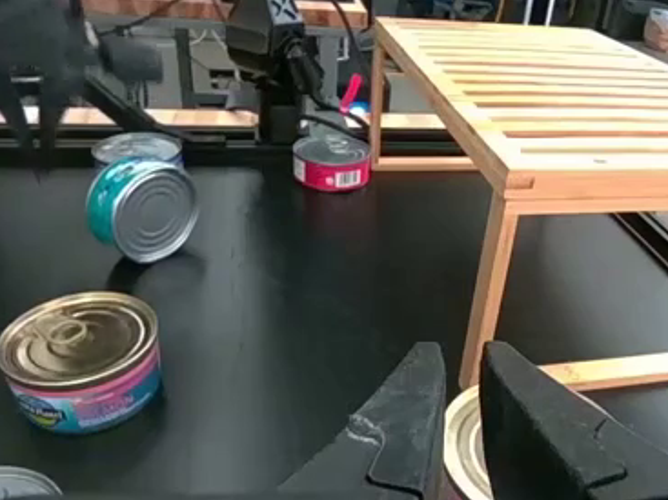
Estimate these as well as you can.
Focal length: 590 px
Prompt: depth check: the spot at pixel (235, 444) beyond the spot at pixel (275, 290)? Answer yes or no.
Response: No.

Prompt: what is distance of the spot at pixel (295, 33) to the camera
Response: The spot at pixel (295, 33) has a depth from the camera of 646 mm.

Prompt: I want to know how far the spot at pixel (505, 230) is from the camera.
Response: The camera is separated from the spot at pixel (505, 230) by 311 mm.

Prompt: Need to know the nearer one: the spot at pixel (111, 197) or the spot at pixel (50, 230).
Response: Between the spot at pixel (111, 197) and the spot at pixel (50, 230), the one that comes first in depth is the spot at pixel (111, 197).

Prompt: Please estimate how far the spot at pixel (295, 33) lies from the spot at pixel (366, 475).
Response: As the crow flies, the spot at pixel (295, 33) to the spot at pixel (366, 475) is 640 mm.

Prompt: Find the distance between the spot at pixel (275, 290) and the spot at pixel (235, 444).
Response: The spot at pixel (235, 444) lies at a distance from the spot at pixel (275, 290) of about 160 mm.

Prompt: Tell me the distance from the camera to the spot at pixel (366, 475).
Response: The z-distance from the camera to the spot at pixel (366, 475) is 60 mm.

